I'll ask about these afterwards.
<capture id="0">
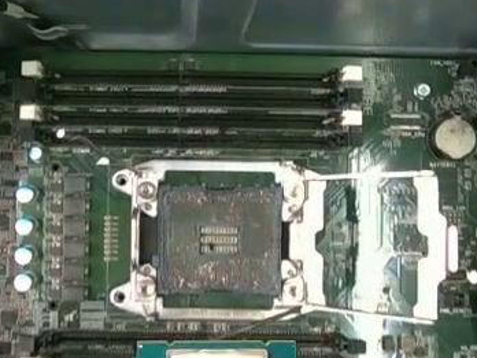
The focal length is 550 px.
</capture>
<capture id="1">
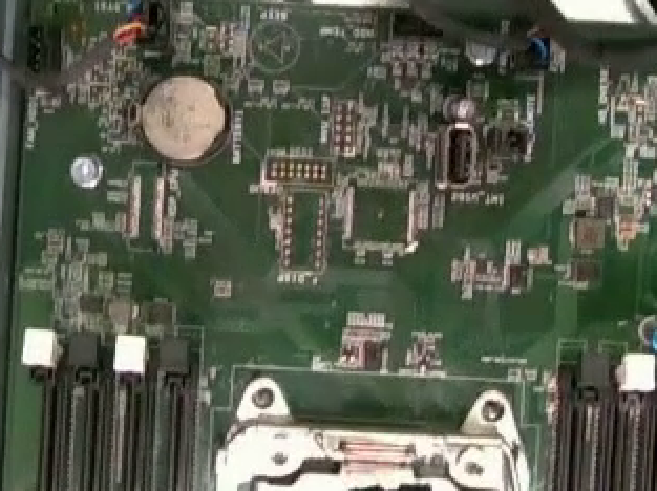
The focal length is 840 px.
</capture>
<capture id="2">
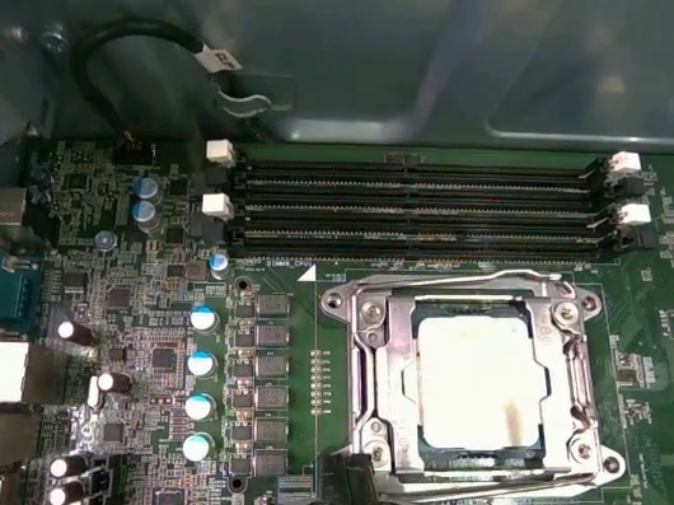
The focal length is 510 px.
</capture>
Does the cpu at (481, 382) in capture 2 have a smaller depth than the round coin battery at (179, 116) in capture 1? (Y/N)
Y

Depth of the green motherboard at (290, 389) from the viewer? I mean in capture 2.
17.3cm

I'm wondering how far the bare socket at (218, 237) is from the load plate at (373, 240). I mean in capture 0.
7.6cm

